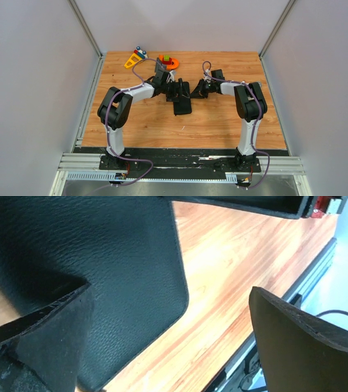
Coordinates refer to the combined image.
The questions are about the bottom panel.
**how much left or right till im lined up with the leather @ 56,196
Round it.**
Left 5 centimetres

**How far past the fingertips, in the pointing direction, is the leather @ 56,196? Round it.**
2 centimetres

